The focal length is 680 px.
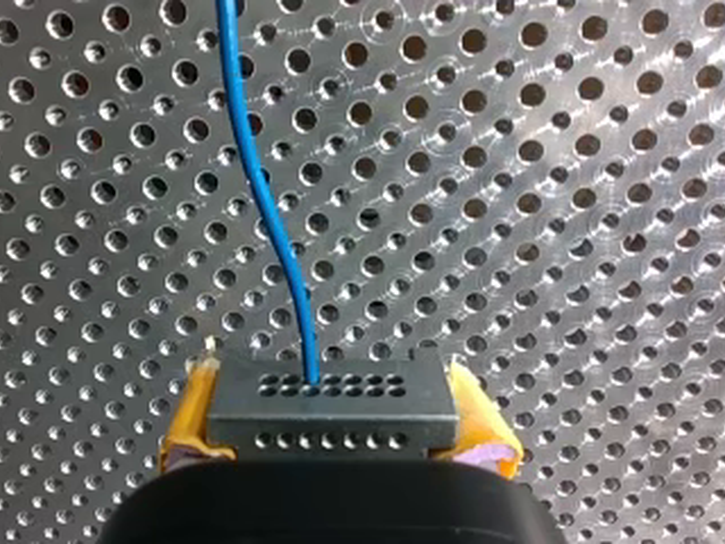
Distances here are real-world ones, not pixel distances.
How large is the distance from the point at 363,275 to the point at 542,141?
83mm

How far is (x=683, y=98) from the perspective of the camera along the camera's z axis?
24.8 cm

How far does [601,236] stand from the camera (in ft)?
0.882

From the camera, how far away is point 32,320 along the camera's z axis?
0.916 feet

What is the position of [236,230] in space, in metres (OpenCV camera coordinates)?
(-0.049, -0.016, 0.265)

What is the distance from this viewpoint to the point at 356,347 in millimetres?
288

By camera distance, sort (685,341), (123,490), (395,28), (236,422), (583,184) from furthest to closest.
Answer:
(123,490) > (685,341) > (583,184) > (395,28) > (236,422)

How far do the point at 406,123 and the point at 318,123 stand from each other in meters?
0.032

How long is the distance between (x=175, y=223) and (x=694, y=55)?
19.4 centimetres

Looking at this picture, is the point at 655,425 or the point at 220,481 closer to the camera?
the point at 220,481

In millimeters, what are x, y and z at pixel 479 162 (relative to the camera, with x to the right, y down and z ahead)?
(43, -41, 258)

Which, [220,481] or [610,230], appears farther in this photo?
[610,230]

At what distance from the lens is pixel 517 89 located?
24.5 cm

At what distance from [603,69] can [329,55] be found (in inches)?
3.72

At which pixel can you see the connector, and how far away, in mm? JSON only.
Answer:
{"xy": [331, 400], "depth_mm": 107}

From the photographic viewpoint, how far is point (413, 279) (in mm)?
275

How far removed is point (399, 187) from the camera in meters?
0.261

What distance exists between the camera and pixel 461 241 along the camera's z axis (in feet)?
0.881
